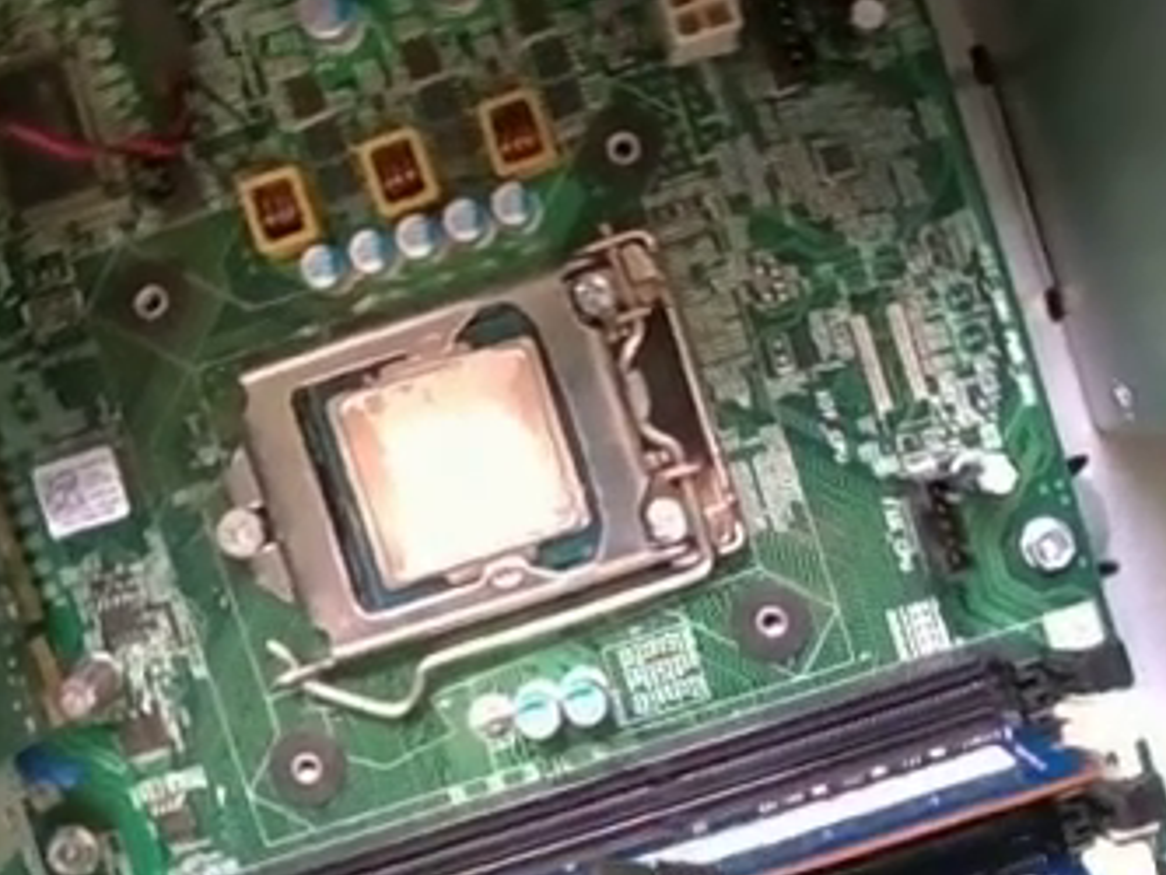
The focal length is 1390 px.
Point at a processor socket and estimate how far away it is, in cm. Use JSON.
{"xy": [495, 460], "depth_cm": 20.6}
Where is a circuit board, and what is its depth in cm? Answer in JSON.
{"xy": [481, 36], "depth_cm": 20.8}
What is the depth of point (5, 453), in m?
0.21
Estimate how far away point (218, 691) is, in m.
0.21
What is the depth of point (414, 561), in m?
0.21
